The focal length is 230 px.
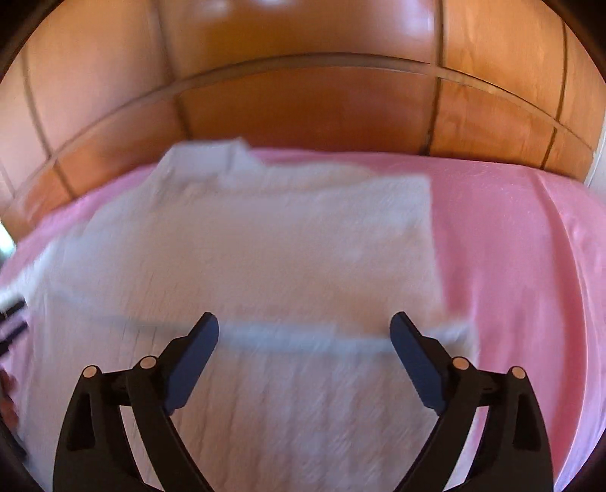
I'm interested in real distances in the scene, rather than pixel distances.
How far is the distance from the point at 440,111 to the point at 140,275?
47.7 centimetres

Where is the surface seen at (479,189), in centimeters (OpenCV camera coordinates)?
(22.3, -7.7, 22.0)

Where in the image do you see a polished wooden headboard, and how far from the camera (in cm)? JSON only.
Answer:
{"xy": [303, 106], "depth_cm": 29.4}

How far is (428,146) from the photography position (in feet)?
1.131

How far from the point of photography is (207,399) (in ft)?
0.367

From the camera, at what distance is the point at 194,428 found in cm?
9.9

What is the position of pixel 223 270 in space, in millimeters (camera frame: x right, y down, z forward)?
(-55, 14, 160)

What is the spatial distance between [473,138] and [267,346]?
1.622ft

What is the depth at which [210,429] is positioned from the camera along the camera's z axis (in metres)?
0.100

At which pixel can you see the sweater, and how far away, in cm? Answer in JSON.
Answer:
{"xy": [246, 246], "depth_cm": 17.0}

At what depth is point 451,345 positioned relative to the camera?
11.4 centimetres

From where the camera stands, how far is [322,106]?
0.297 metres

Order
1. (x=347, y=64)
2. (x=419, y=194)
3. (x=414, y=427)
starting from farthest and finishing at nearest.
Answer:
(x=347, y=64) > (x=419, y=194) > (x=414, y=427)

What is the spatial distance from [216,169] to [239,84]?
0.142 meters

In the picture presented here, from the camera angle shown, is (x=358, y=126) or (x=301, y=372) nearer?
(x=301, y=372)

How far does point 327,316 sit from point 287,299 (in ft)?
0.088

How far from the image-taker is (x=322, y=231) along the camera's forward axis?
0.171m

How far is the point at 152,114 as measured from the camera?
0.265m

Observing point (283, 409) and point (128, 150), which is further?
point (128, 150)
